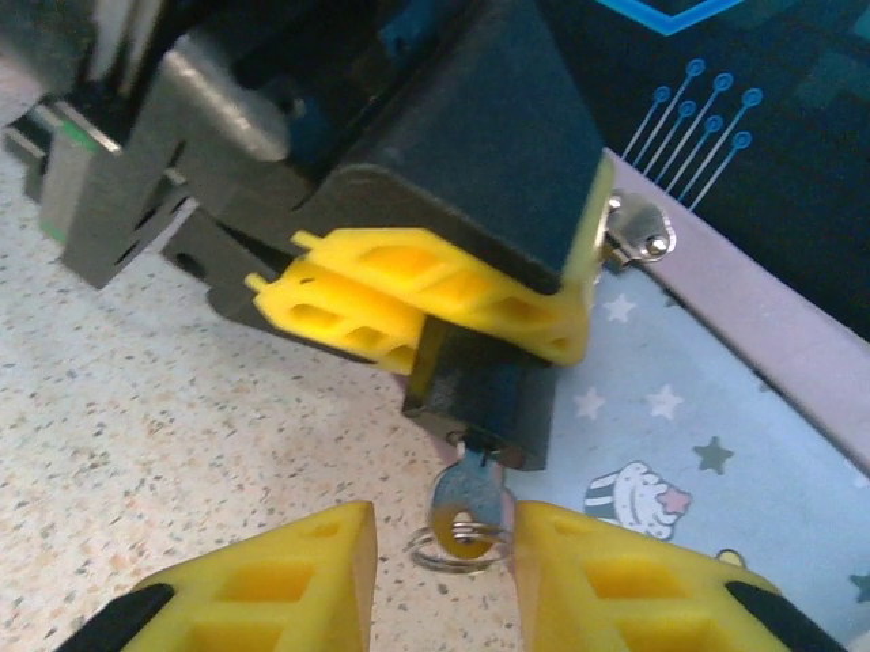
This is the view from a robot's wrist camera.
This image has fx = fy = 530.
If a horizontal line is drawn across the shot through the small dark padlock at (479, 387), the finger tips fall below it.
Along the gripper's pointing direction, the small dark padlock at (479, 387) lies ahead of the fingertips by 0.5 in.
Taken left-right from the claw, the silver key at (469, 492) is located 0.2 in to the right.
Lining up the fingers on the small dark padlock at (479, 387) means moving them 0.2 in to the right and 0.8 in up.
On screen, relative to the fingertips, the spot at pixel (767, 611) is lower.
